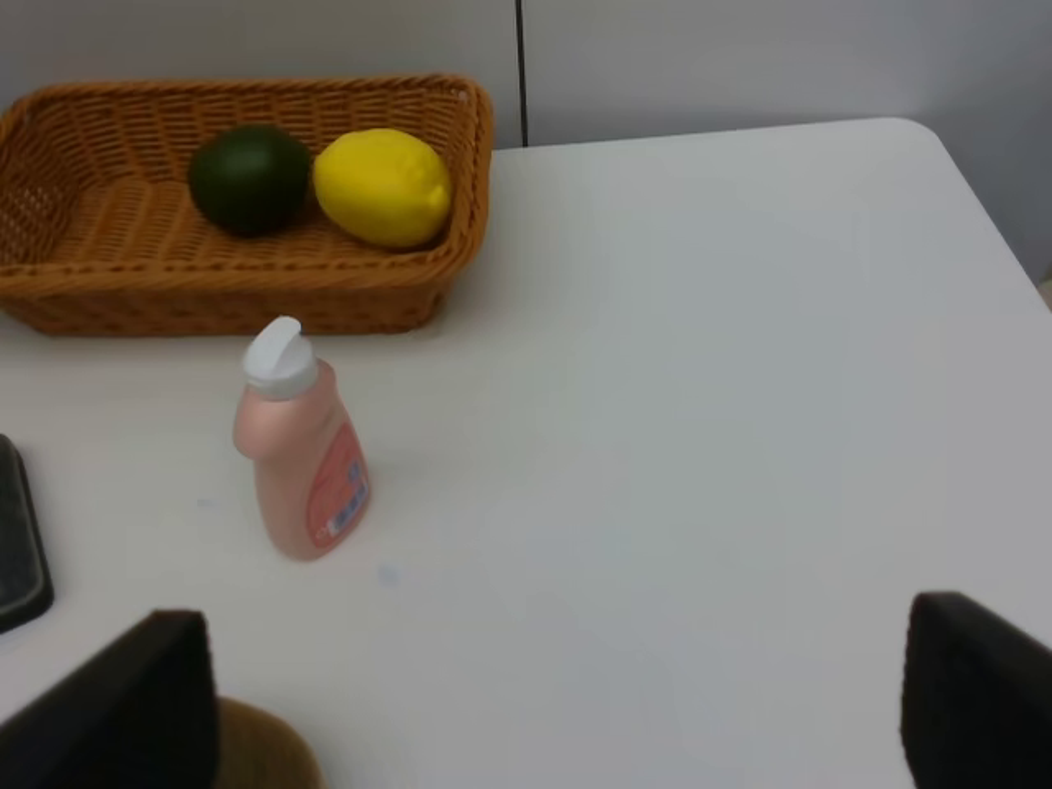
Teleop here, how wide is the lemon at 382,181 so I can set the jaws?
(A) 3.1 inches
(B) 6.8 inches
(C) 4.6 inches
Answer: A
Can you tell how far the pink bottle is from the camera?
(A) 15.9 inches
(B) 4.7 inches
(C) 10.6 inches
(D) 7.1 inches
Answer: A
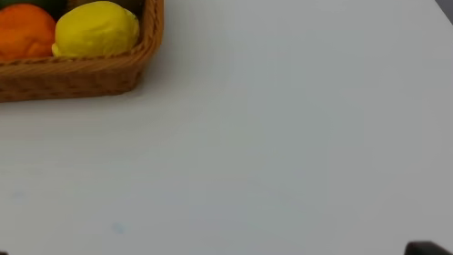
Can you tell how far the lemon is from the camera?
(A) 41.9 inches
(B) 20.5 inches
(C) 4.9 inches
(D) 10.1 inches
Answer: B
